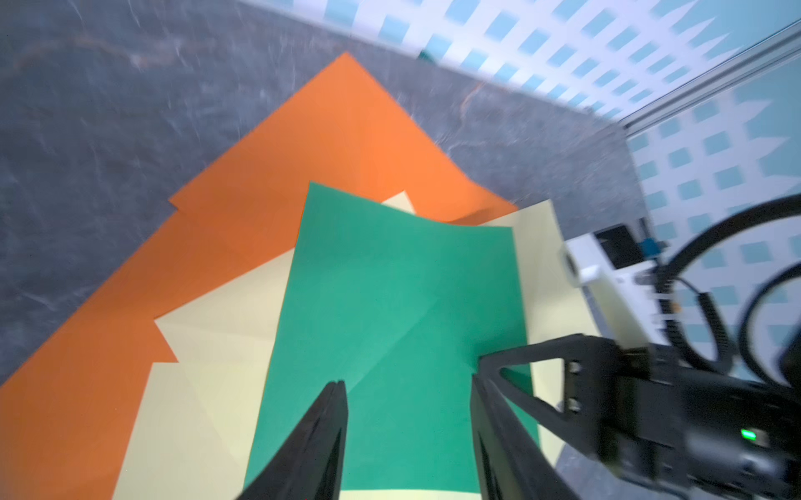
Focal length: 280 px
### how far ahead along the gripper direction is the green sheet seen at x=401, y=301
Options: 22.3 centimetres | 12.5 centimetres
12.5 centimetres

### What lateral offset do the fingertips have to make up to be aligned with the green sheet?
0.2 centimetres left

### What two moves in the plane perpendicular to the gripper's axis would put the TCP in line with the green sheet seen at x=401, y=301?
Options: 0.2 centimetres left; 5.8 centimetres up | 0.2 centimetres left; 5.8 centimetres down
0.2 centimetres left; 5.8 centimetres down

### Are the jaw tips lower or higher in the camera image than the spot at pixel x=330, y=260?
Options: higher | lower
lower

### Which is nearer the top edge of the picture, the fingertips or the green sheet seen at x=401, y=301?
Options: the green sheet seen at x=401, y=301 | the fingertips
the green sheet seen at x=401, y=301

